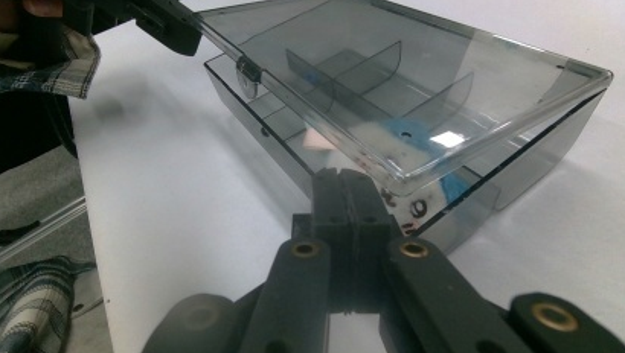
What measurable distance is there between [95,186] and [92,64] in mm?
102

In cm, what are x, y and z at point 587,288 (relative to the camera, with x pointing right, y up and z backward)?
(10.8, -4.4, -13.1)

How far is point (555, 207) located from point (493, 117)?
0.070 m

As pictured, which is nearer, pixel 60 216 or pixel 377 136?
pixel 377 136

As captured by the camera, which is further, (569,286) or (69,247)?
(69,247)

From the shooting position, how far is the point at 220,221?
0.189 metres

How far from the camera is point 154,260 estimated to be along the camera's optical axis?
181mm

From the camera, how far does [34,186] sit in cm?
142.8

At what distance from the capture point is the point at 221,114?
25.6 centimetres

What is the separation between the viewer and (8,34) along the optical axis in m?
0.230

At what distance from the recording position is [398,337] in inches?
2.61

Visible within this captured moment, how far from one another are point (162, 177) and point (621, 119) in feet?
0.899

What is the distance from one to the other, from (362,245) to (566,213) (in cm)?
13.0

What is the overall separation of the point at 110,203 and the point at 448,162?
0.694 feet

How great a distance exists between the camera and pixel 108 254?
0.190 meters

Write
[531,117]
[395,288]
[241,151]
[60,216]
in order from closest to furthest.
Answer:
[395,288] < [531,117] < [241,151] < [60,216]

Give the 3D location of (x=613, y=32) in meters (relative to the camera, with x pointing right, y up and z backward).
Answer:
(0.205, 0.098, -0.227)

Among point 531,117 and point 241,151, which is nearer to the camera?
point 531,117

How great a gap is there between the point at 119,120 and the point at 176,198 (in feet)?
0.408

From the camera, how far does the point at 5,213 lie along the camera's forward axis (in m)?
1.348

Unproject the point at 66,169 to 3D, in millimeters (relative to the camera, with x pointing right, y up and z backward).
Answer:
(-1108, 31, -1461)

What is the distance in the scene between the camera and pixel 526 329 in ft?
0.169

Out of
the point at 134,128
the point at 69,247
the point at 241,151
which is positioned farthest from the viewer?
the point at 69,247
